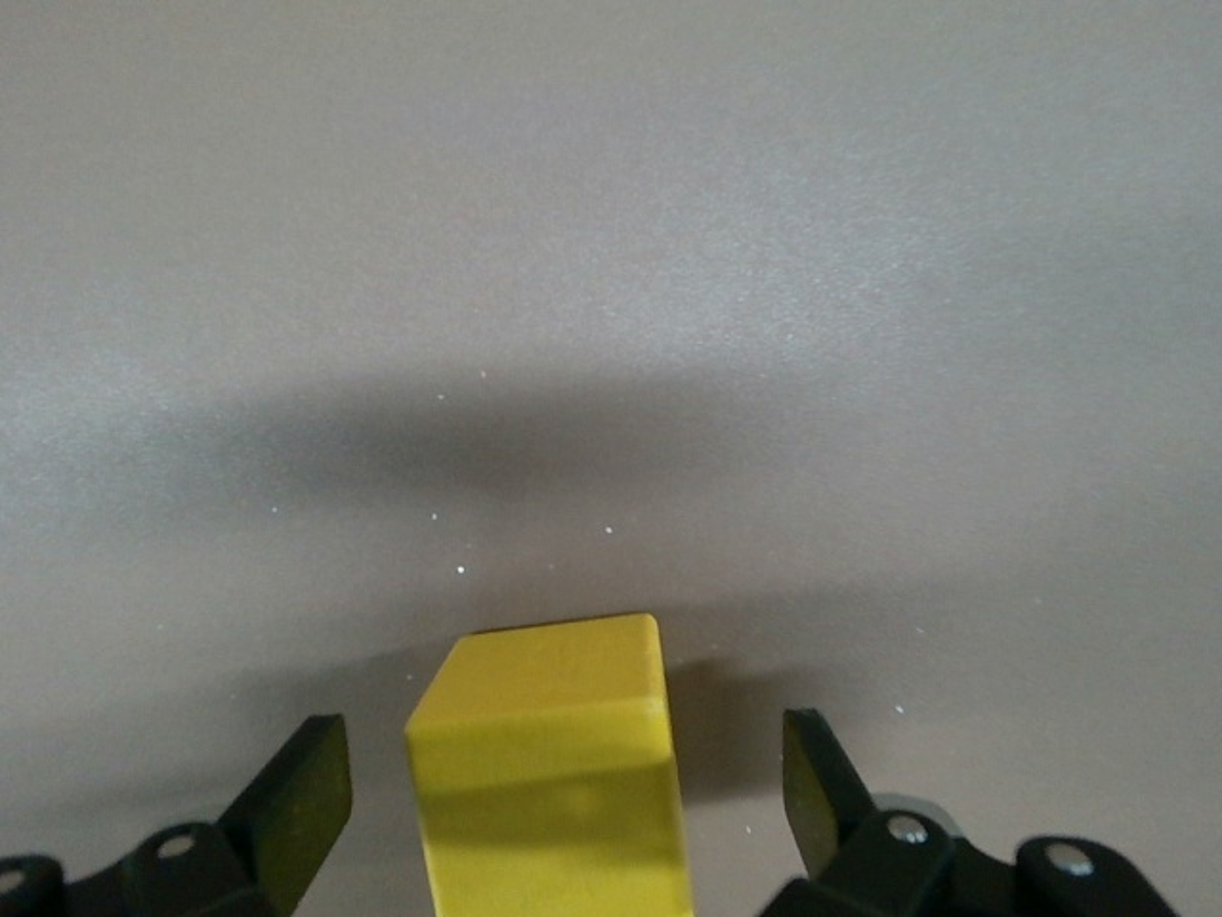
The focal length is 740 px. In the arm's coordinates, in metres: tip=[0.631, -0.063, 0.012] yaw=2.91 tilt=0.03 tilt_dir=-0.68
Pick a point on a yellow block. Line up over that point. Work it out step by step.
Yellow block: at (541, 753)
Spot straight below the gripper: (567, 730)
Offset right in the picture ≈ -0.002 m
Offset up in the picture ≈ 0.009 m (measured in the arm's xy plane; from this camera angle, the point appears below the landing spot)
Picture right, in the arm's axes = (cos(yaw), sin(yaw)) = (cos(2.91), sin(2.91)) = (-0.973, 0.230)
Picture up, in the arm's axes = (-sin(yaw), cos(yaw)) = (-0.230, -0.973)
Move = offset right × picture right + offset up × picture up = -0.002 × (-0.973, 0.230) + 0.009 × (-0.230, -0.973) = (0.000, -0.009) m
Target = tip + move = (0.631, -0.063) + (0.000, -0.009) = (0.631, -0.072) m
Length of the move = √(0.000² + (-0.009)²) = 0.009 m
Already lined up (within 0.02 m)? 0.009 < 0.02, so yes
